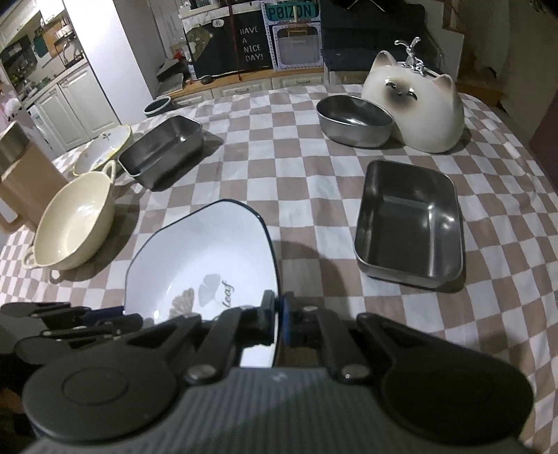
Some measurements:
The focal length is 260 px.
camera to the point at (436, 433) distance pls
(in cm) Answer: 3.2 centimetres.
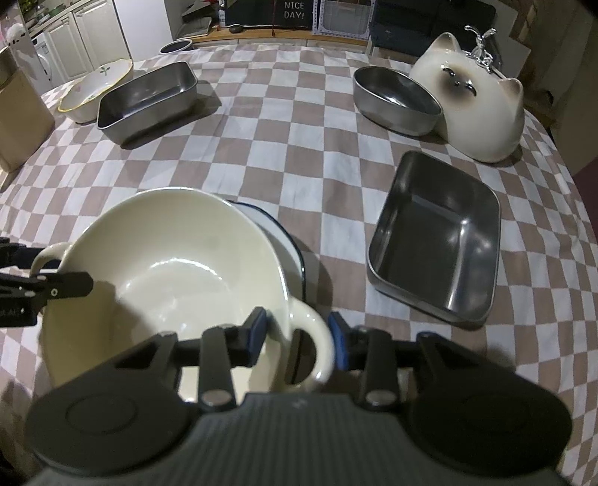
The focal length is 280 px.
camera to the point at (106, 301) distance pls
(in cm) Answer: 16.6 centimetres.
